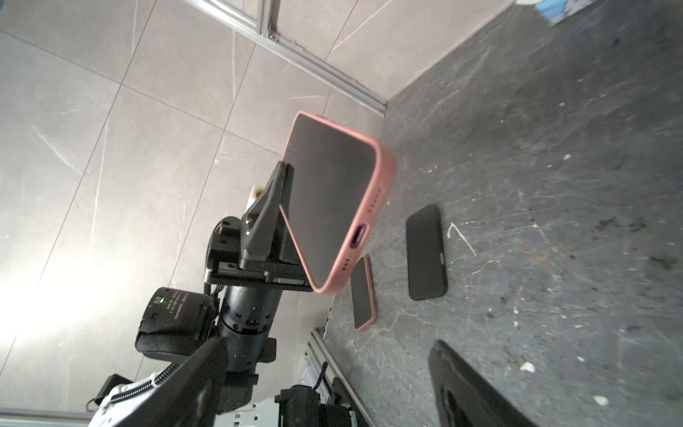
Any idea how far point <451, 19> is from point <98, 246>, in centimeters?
93 centimeters.

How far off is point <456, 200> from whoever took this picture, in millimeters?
392 millimeters.

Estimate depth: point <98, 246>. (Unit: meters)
0.58 meters.

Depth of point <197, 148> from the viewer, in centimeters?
65 centimeters.

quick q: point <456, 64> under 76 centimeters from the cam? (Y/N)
Y.

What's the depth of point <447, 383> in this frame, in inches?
3 inches.

